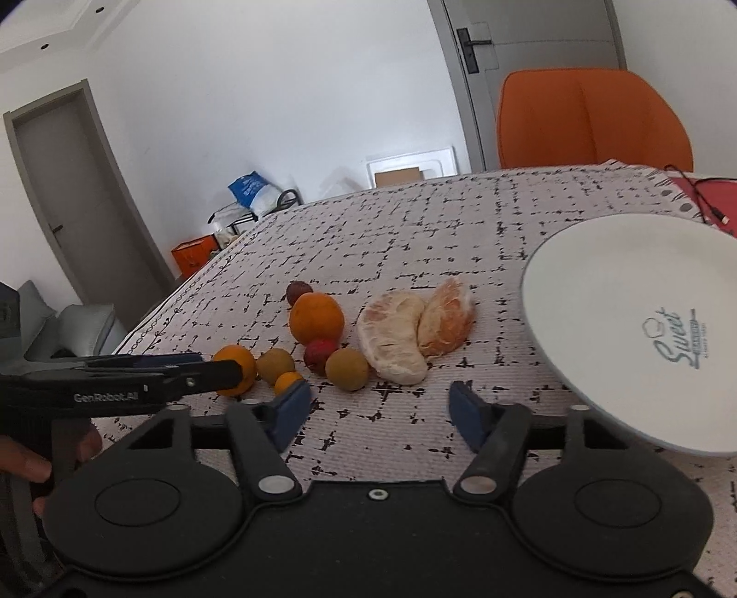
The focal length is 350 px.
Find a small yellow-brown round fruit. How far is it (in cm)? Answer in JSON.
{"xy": [346, 368], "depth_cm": 20.3}
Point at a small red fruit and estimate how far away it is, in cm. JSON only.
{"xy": [318, 349], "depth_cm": 22.0}
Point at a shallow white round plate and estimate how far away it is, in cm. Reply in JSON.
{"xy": [630, 300], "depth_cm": 18.5}
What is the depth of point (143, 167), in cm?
207.9
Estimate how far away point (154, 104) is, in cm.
172.0
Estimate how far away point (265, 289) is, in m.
0.347
